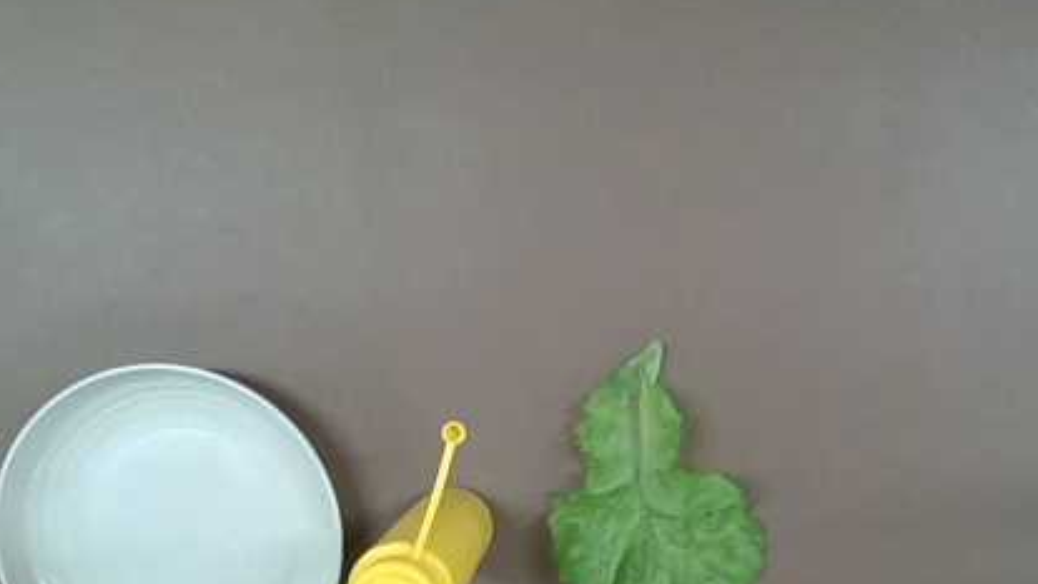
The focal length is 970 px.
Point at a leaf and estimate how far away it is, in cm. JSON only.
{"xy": [658, 540], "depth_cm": 54.5}
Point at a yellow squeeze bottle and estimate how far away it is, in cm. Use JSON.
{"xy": [407, 582], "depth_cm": 41.1}
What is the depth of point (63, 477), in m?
0.553
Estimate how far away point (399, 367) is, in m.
0.553
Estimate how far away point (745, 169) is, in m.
0.538
